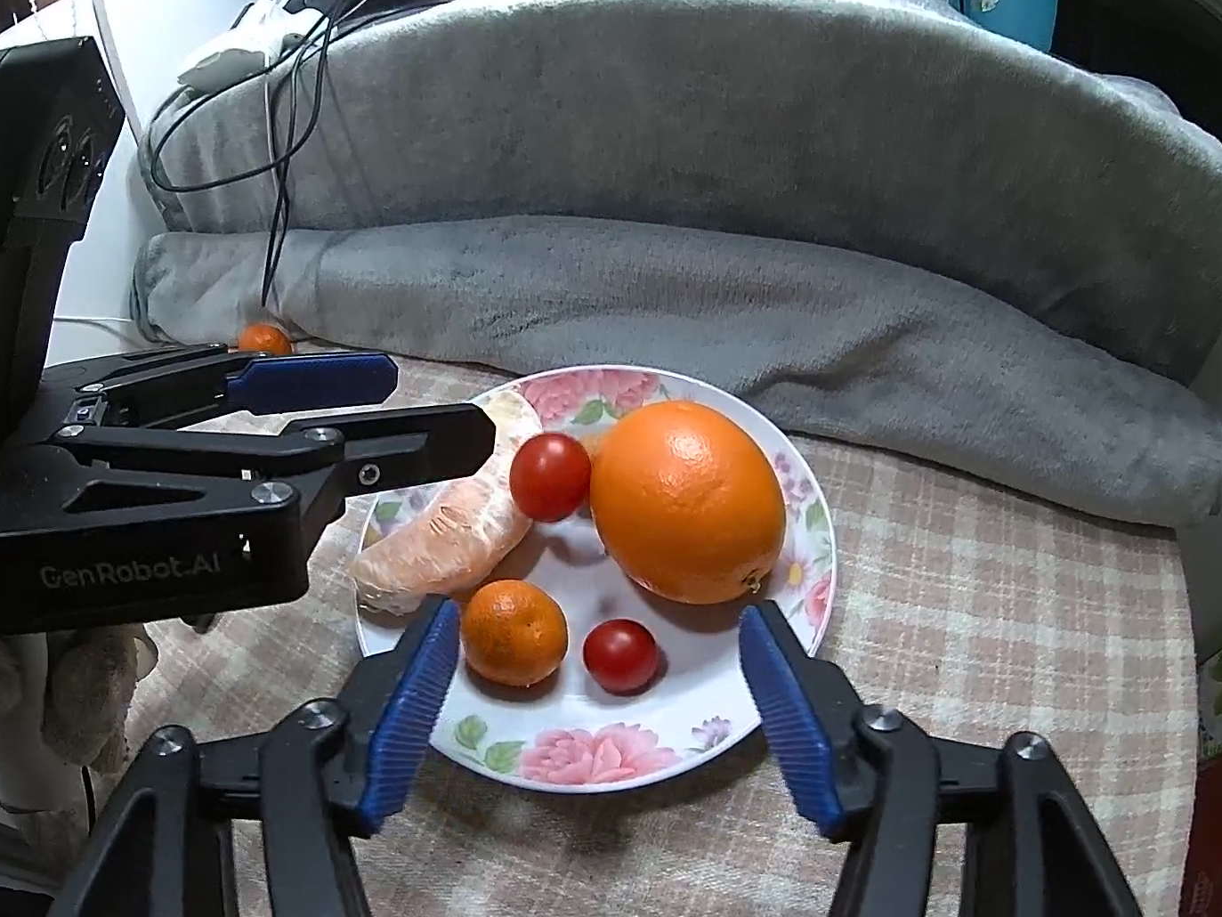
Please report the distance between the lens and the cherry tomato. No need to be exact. roughly 17 cm
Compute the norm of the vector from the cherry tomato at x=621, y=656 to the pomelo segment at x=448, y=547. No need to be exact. roughly 7 cm
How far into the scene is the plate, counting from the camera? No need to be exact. roughly 15 cm
